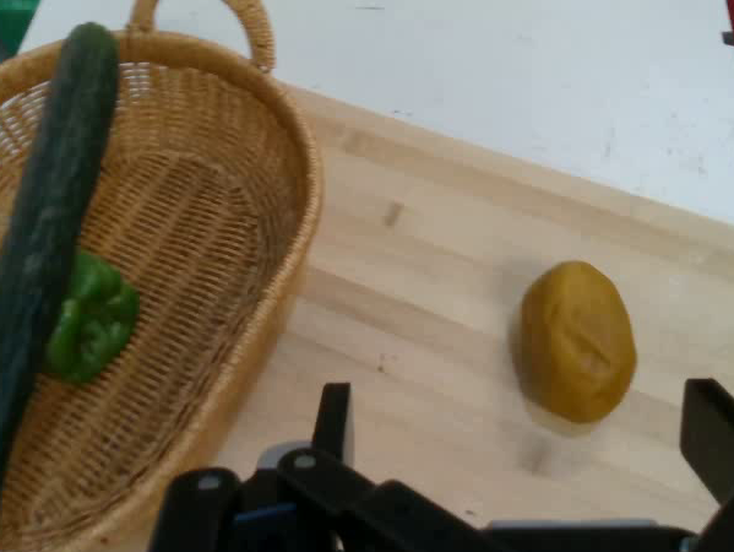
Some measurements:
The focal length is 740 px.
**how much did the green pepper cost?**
i can't tell what the pepper cost from a photo.

**Where along the depth axis is the point at (x=330, y=443), counting from the camera in metres? Roughly is fine. Answer in JSON.**
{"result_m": 0.14}

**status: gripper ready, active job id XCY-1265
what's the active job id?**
XCY-1265

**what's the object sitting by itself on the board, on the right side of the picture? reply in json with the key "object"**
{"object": "potato"}

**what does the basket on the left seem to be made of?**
woven wicker

**Estimate depth: the basket at (x=246, y=288). Report lengths in metres. Roughly is fine. Answer in JSON.**
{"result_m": 0.48}

**Looking at this photo, is the point at (x=527, y=326) or the point at (x=12, y=428) farther from where the picture was taken? Answer in JSON.**
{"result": "point at (x=527, y=326)"}

